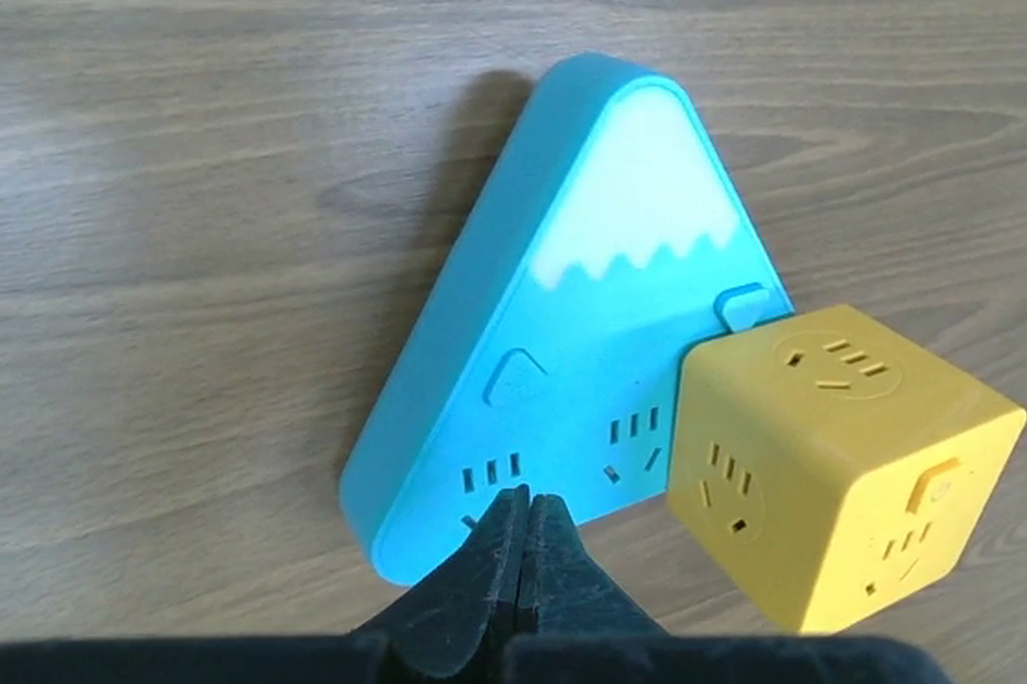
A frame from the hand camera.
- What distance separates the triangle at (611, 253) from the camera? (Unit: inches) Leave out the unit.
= 6.4
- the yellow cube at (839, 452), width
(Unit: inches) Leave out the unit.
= 3.3
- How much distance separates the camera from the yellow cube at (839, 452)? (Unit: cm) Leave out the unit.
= 15.2
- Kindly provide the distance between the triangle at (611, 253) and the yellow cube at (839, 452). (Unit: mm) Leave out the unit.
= 66
